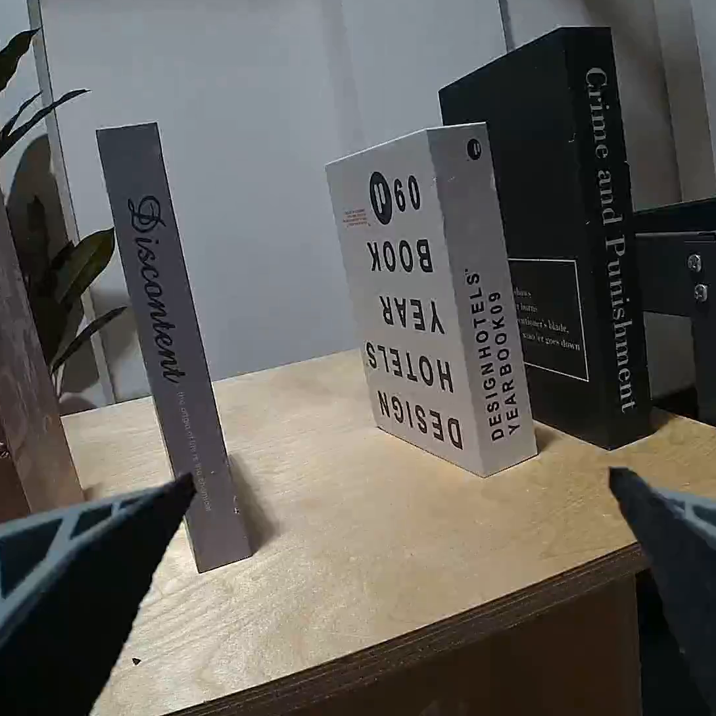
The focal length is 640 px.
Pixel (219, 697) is 0.0 centimetres above the table.
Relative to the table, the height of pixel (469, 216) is 16.4 centimetres.
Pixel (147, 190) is 20.7 centimetres above the table.
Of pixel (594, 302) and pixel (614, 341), pixel (614, 341) is lower.
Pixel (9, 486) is 7.7 centimetres above the table.
